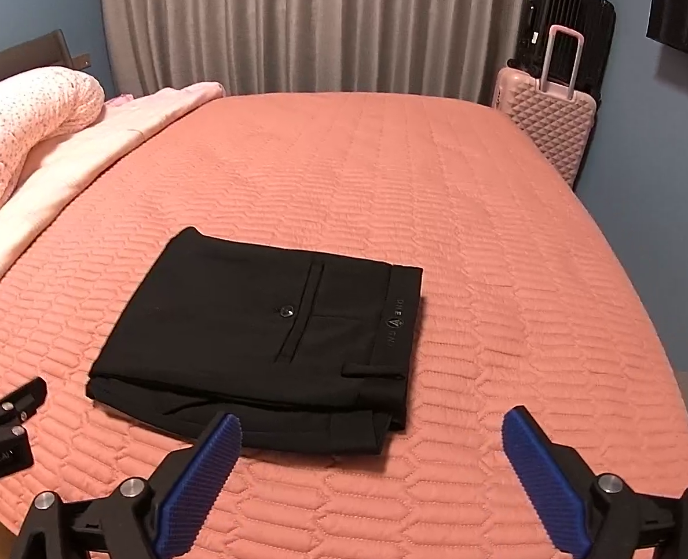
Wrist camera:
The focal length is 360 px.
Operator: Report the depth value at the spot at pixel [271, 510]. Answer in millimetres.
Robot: Approximately 235 mm.
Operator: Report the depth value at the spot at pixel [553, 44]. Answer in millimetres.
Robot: Approximately 963 mm.
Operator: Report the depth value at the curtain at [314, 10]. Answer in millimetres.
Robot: Approximately 1303 mm.
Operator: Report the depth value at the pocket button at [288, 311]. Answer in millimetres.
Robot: Approximately 339 mm.
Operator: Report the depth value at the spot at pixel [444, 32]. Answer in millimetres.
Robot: Approximately 1273 mm.
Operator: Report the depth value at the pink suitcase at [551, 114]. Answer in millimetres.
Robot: Approximately 1132 mm.
